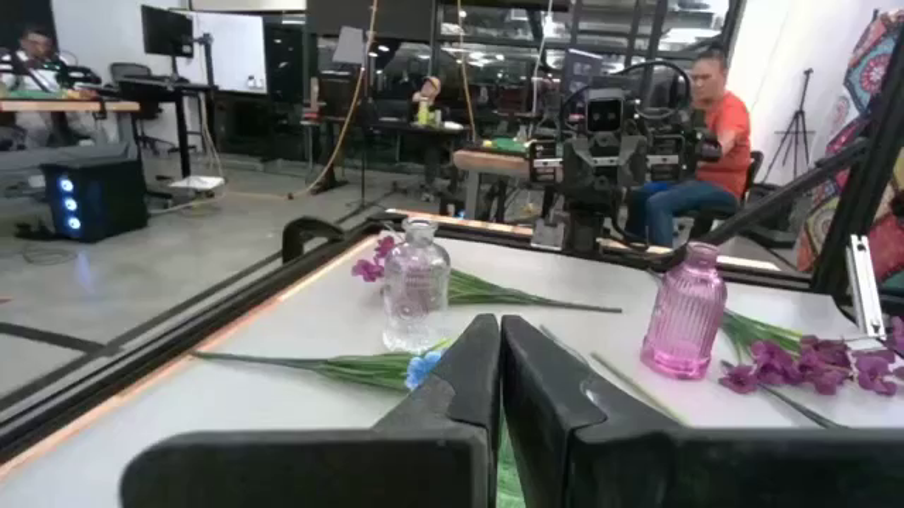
Can you tell me which way the gripper should slide sideways to avoid the vase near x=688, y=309?
Left
Is the purple bloom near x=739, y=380 right or left of the gripper's fingertips from this viewpoint?
Right
